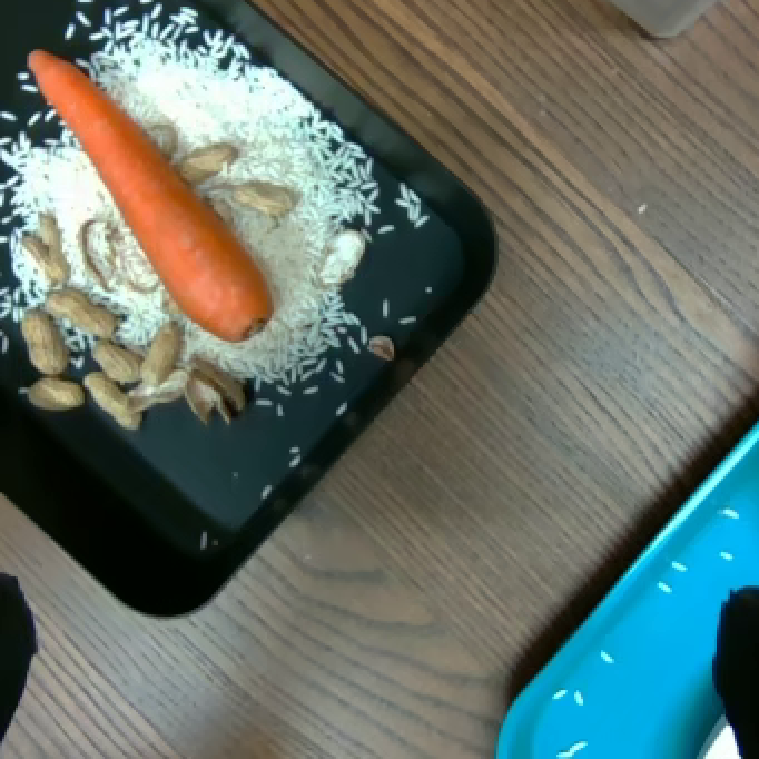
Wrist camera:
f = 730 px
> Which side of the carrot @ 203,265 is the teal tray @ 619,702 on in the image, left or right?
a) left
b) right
b
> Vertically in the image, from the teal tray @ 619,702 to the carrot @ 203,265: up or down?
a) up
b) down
a
